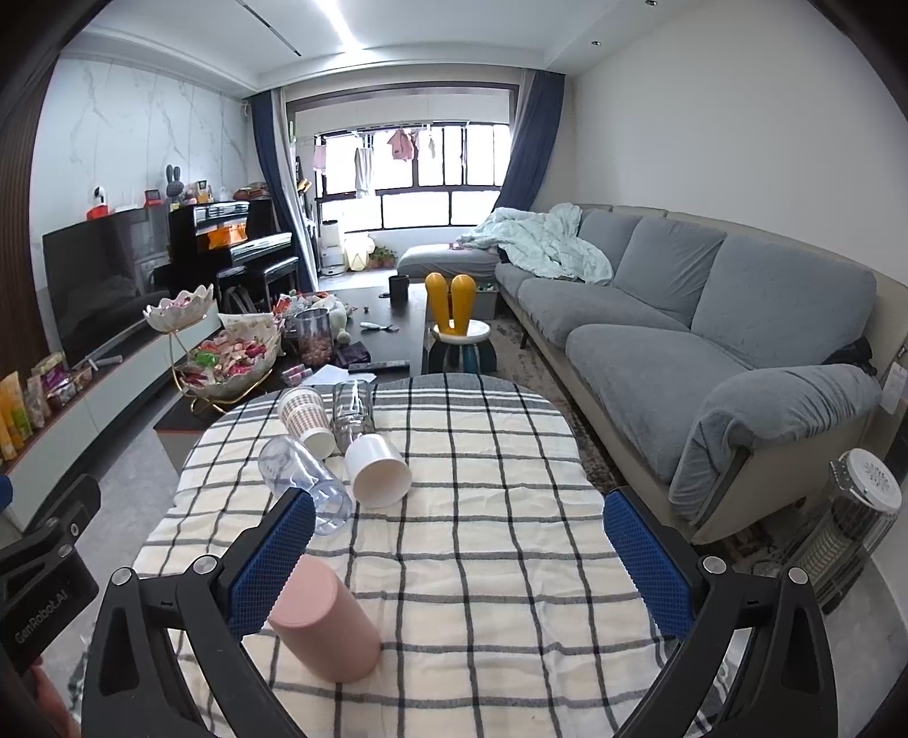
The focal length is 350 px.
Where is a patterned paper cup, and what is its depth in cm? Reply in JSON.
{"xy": [307, 418], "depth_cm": 43.0}
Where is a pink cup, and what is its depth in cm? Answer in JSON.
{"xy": [325, 620], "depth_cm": 16.2}
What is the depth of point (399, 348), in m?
0.991
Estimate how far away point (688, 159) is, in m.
1.347
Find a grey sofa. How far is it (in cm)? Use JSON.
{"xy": [710, 341], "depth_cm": 108.2}
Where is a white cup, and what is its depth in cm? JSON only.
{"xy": [378, 469], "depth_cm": 35.1}
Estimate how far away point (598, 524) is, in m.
0.342
